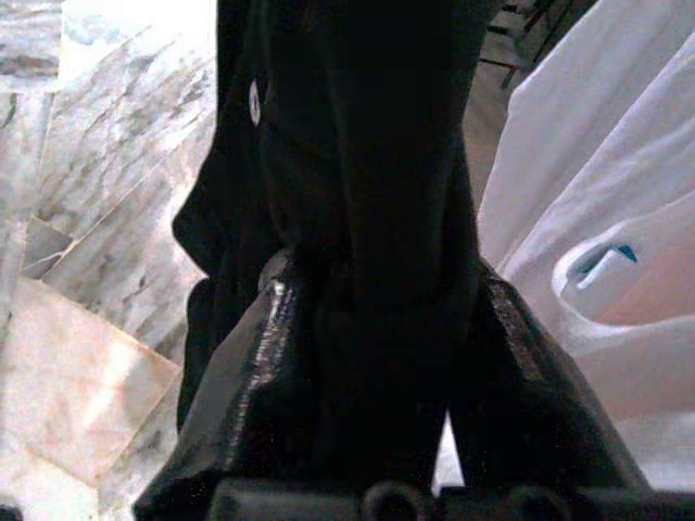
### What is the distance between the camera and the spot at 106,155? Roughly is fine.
Maybe 91 centimeters.

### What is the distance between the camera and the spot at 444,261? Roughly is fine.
Maybe 6 centimeters.

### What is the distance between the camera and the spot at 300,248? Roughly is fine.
Maybe 9 centimeters.

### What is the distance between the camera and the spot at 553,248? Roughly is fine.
Maybe 27 centimeters.

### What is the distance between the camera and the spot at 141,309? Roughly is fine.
Maybe 78 centimeters.

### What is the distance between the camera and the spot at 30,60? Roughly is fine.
Maybe 100 centimeters.

